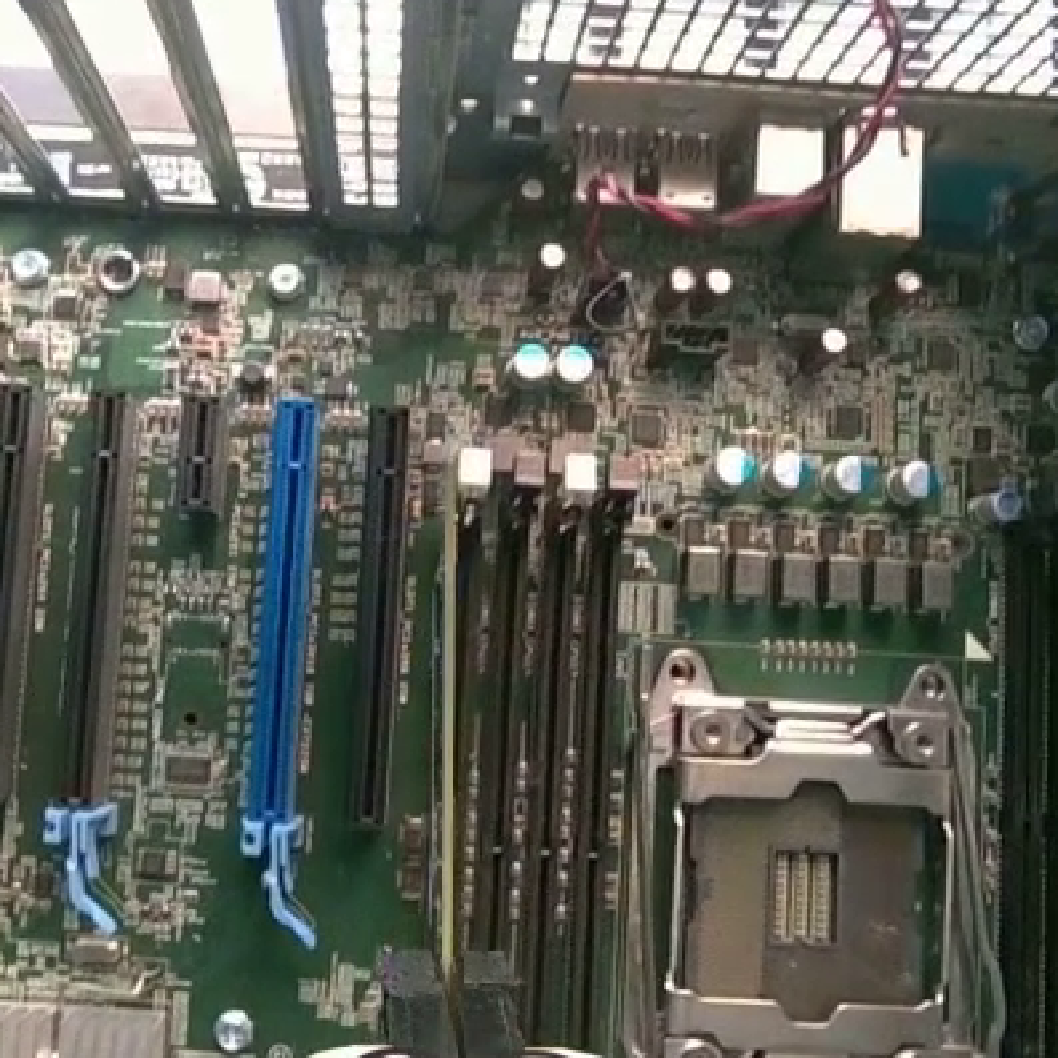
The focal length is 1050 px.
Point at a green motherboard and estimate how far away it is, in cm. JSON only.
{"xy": [190, 731], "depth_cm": 23.1}
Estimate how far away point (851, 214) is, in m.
0.212
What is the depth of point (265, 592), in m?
0.226
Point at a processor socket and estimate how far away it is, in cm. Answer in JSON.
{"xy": [800, 891], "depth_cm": 22.7}
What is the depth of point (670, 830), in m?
0.228
